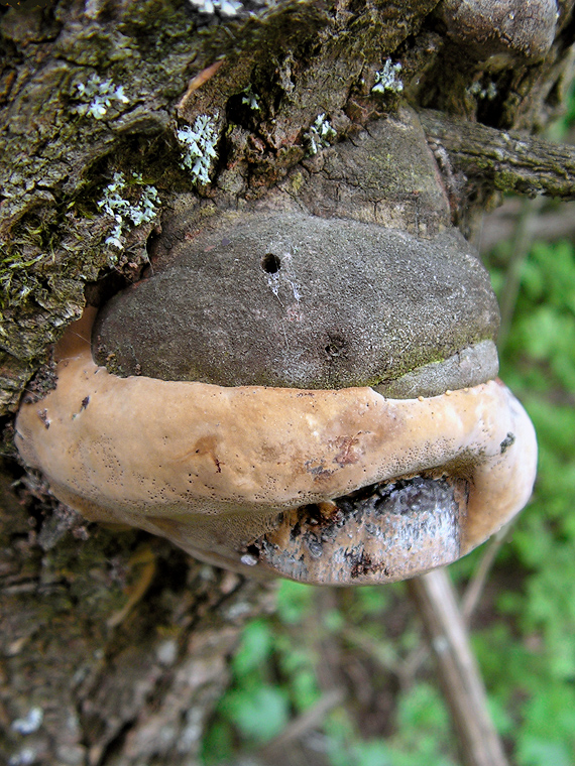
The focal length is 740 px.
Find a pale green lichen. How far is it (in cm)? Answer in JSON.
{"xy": [127, 207], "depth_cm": 16.9}
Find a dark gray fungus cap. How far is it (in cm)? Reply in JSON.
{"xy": [308, 309], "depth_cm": 16.1}
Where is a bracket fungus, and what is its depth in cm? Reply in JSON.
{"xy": [298, 380], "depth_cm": 16.1}
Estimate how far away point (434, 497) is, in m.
0.183
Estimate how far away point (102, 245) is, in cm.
16.9
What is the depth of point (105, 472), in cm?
16.8
